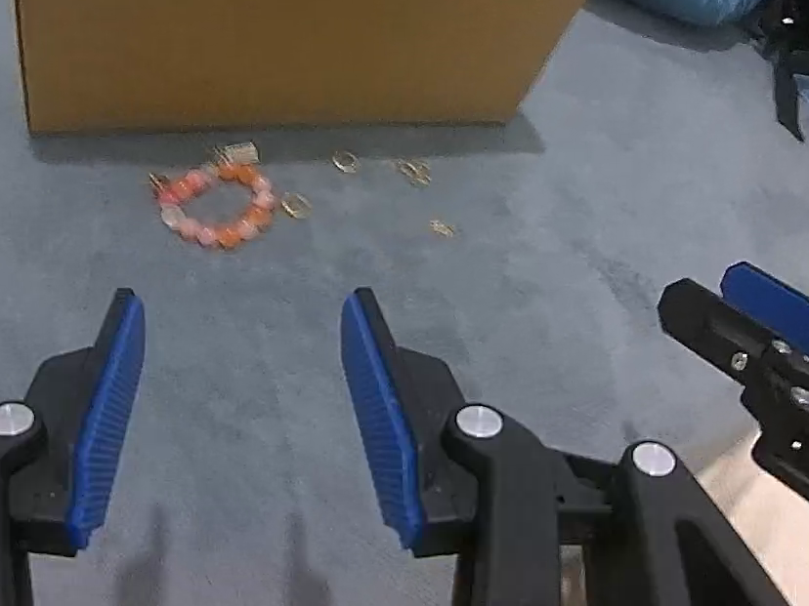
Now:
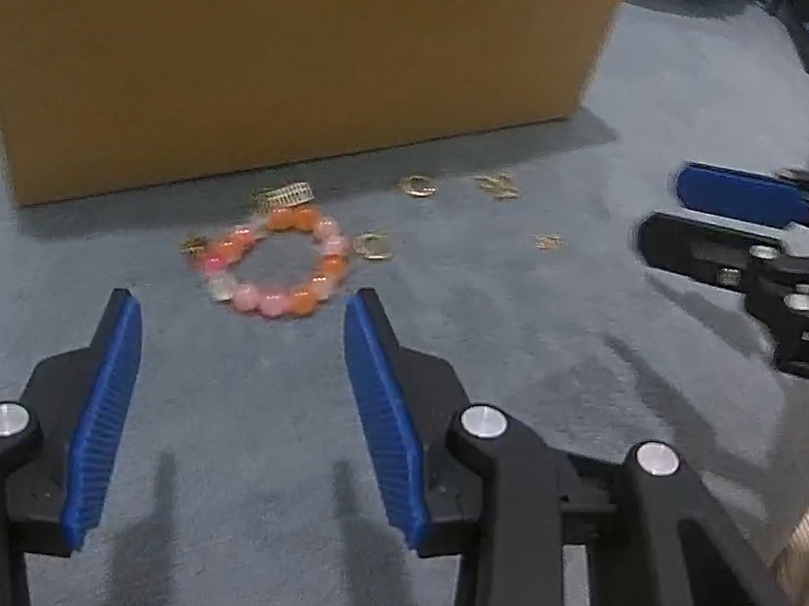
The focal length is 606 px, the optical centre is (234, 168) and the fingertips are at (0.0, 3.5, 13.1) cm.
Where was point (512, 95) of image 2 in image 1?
[452, 100]
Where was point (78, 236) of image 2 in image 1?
[73, 164]
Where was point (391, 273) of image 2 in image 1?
[302, 228]
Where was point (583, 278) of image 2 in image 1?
[461, 262]
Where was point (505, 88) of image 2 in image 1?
[446, 95]
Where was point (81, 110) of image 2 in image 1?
[87, 72]
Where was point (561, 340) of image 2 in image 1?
[418, 304]
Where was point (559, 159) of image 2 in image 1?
[480, 159]
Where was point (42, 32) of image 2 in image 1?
[64, 16]
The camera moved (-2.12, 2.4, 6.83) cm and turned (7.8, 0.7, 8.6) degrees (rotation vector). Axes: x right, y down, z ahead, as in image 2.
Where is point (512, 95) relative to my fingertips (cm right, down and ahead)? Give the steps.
Match in image 1: (452, 100)
Lens distortion: too large to triangulate
Depth: about 27.7 cm
Right of the camera: about 13.8 cm
Down from the camera: about -3.6 cm
Offset = (right, down, depth) - fingertips = (13.8, -3.6, 27.7) - (0.0, 3.5, 13.1) = (13.8, -7.1, 14.6) cm
If I closed now, would that point be between the fingertips? no
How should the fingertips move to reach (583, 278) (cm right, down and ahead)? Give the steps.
Match in image 1: (461, 262)
Lens distortion: too large to triangulate
Depth: about 21.7 cm
Right of the camera: about 14.4 cm
Down from the camera: about 4.6 cm
Offset = (right, down, depth) - fingertips = (14.4, 4.6, 21.7) - (0.0, 3.5, 13.1) = (14.4, 1.1, 8.6) cm
If I closed now, would that point be between the fingertips? no
